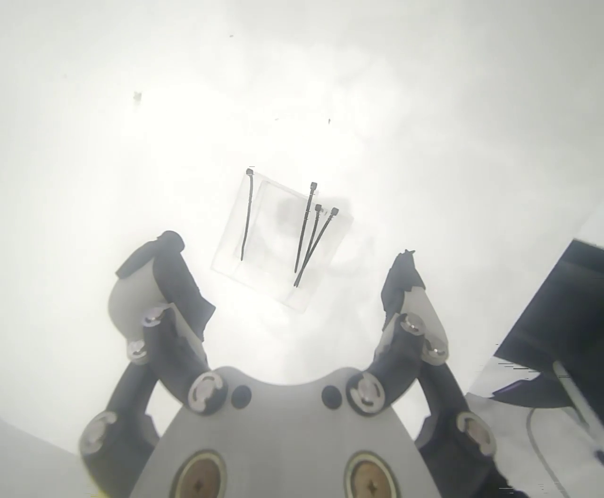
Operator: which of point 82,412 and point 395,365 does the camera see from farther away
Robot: Point 82,412
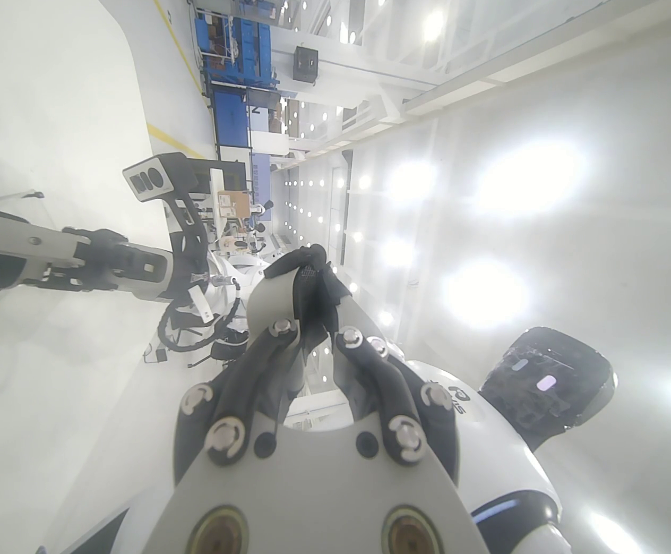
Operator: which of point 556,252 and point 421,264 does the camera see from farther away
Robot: Point 421,264
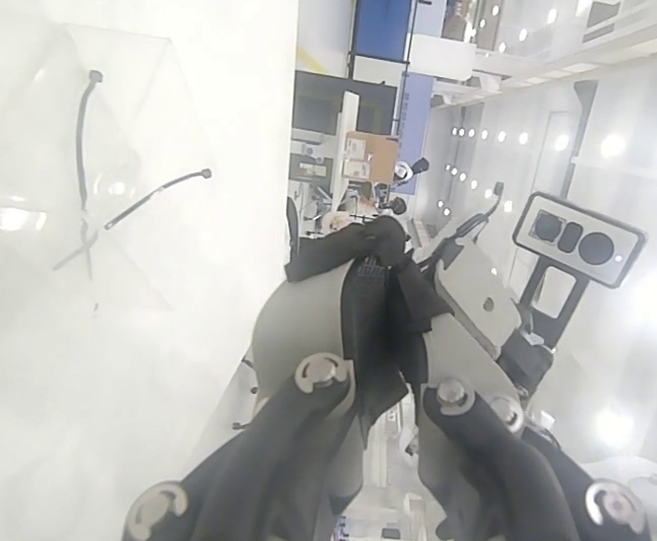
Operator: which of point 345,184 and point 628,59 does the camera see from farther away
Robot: Point 628,59
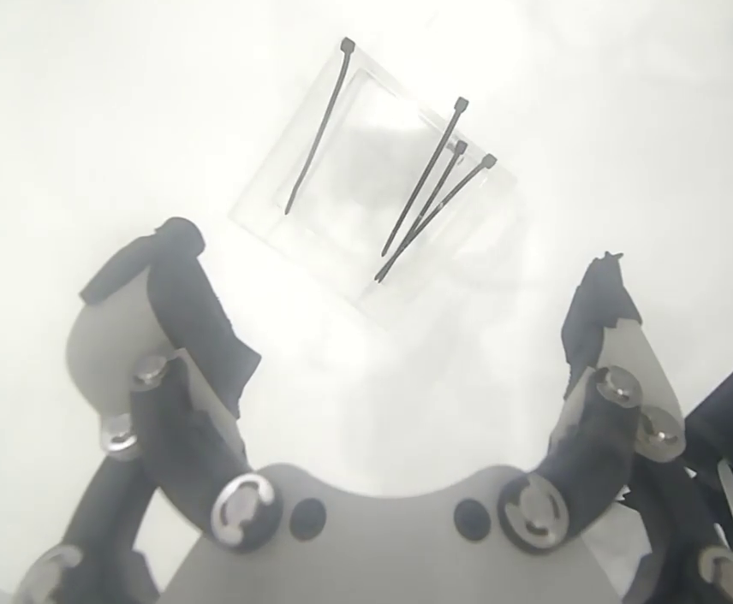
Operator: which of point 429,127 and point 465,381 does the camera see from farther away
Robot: Point 465,381
